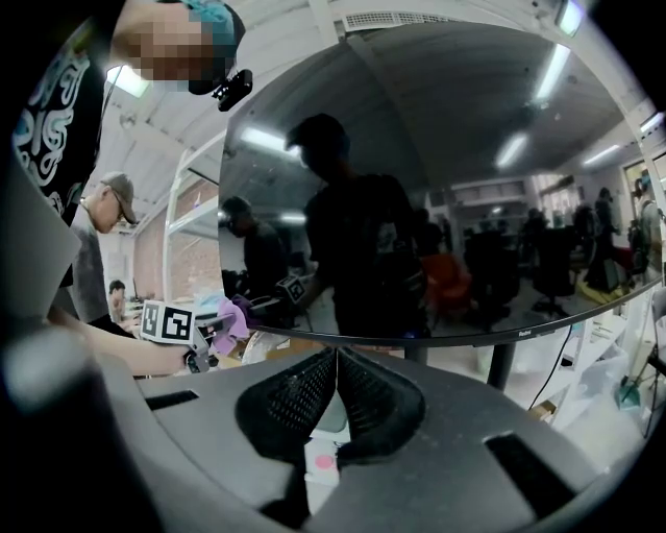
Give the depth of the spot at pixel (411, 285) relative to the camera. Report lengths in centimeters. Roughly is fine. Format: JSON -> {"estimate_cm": 19}
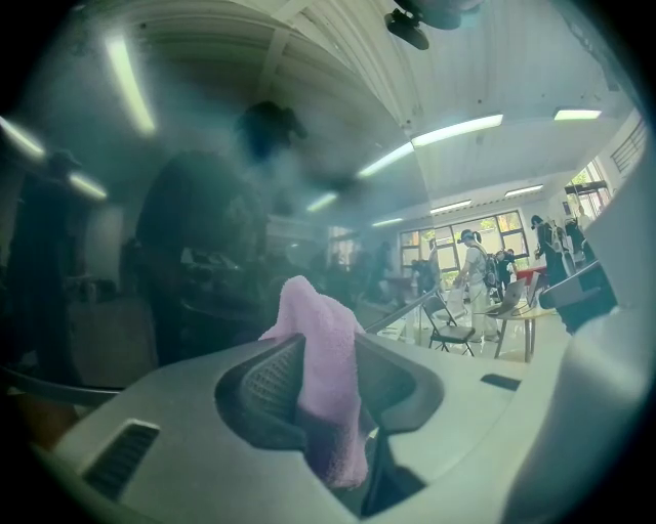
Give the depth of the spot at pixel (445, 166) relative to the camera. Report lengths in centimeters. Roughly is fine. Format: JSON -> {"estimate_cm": 229}
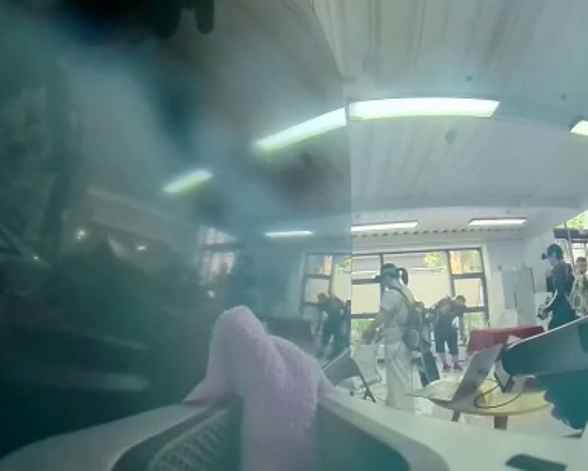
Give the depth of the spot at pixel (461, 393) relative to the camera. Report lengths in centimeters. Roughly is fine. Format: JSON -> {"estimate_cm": 67}
